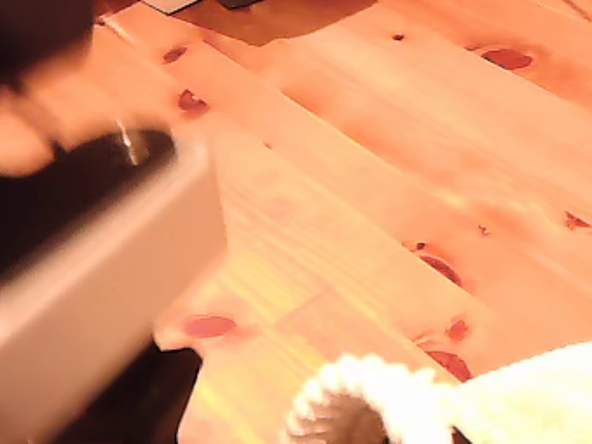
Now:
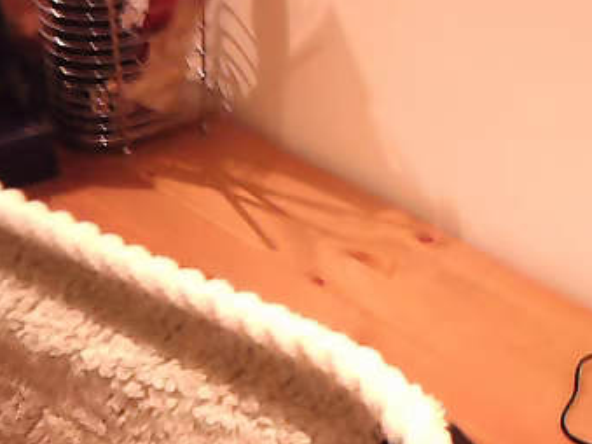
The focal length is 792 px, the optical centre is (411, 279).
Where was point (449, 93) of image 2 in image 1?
out of view
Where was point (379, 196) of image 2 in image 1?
out of view
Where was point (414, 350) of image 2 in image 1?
out of view
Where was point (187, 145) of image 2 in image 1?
out of view
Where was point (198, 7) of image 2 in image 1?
out of view
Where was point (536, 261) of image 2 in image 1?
out of view
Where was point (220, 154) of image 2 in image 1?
out of view
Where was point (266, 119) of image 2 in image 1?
out of view
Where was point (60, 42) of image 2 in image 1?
out of view
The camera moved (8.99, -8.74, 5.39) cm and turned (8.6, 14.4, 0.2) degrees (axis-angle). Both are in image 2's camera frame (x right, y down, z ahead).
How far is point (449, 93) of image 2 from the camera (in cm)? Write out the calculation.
In image 1: out of view, so can't triangulate
Estimated depth ≈ 66.6 cm
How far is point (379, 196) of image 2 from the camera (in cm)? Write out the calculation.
In image 1: out of view, so can't triangulate
Estimated depth ≈ 75.4 cm
